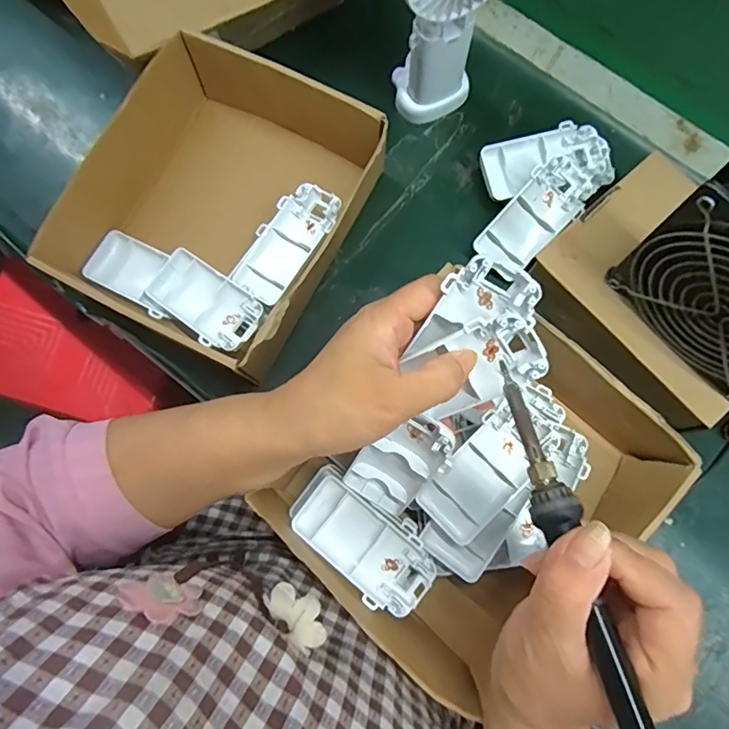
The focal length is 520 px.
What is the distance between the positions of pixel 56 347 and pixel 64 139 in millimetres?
359

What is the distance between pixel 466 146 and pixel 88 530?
15.91 inches

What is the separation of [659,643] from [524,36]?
475mm

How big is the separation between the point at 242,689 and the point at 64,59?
21.46 inches

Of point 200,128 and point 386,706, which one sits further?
point 200,128

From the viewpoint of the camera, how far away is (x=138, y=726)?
0.665 feet

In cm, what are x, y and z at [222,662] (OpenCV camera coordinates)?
(-6.7, 14.0, 24.5)

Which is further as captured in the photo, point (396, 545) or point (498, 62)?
point (498, 62)

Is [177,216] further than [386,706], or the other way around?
[177,216]

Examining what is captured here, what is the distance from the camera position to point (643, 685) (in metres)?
0.207

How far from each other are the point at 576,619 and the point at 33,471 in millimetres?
308

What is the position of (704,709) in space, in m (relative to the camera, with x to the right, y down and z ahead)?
(0.235, 0.238, 0.360)

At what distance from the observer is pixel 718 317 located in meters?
0.301

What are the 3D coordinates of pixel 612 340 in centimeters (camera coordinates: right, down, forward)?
(18.3, -1.7, 38.5)

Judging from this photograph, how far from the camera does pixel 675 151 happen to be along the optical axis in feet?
1.432

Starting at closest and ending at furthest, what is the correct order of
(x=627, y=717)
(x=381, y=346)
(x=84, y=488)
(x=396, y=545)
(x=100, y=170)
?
(x=627, y=717) < (x=381, y=346) < (x=84, y=488) < (x=396, y=545) < (x=100, y=170)

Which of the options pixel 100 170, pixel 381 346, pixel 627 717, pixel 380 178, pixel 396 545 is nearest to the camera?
pixel 627 717

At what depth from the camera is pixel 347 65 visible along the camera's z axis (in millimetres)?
515

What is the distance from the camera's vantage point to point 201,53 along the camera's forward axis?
1.326 feet

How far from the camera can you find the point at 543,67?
0.453 m

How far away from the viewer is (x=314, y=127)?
1.641 ft

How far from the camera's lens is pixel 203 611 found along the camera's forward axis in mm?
259

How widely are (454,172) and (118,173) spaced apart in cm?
26.8
